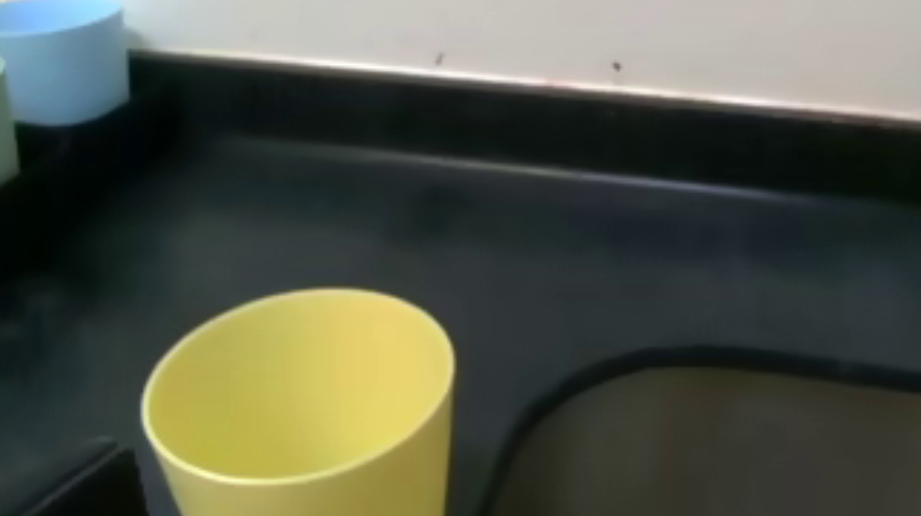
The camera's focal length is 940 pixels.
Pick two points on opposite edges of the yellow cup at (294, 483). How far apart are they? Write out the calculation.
Actual size ≈ 6.7 cm
Opposite edges: (170, 483), (446, 483)
Apparent size = 446 − 170 = 276 px
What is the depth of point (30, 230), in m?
0.443
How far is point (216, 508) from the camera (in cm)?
22.3
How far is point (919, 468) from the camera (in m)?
0.355
